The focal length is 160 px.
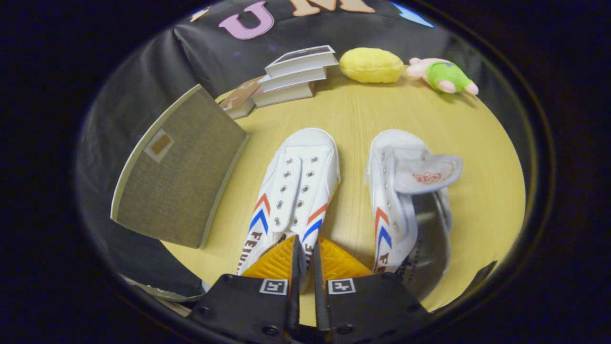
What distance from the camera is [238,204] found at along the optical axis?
9.35 inches

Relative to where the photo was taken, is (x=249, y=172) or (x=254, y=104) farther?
(x=254, y=104)

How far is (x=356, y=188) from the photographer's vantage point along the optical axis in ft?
0.639

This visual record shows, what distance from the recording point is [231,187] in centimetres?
26.2

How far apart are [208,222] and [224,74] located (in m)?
0.973

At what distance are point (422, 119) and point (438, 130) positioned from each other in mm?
39

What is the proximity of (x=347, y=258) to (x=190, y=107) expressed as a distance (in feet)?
0.961

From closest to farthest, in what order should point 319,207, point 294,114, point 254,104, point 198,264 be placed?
point 319,207, point 198,264, point 294,114, point 254,104

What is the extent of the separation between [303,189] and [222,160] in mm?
192

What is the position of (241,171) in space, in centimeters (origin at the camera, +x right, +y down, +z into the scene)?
(-12.6, -1.3, 27.4)

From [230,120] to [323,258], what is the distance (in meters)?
0.301

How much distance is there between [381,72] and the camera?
248 millimetres

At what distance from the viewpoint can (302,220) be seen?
0.462ft

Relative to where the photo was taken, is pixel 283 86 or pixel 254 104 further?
pixel 254 104

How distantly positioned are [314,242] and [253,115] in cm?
38.5

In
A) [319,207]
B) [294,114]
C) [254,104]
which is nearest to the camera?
[319,207]

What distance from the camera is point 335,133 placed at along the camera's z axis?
0.251 m

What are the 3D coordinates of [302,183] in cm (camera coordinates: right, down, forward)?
(-0.7, 0.6, 15.9)

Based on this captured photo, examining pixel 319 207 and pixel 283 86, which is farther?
pixel 283 86

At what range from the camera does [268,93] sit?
0.336m

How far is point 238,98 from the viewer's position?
15.67 inches

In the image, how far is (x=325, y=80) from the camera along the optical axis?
14.39 inches

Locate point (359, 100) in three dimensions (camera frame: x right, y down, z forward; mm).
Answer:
(104, -185, 278)
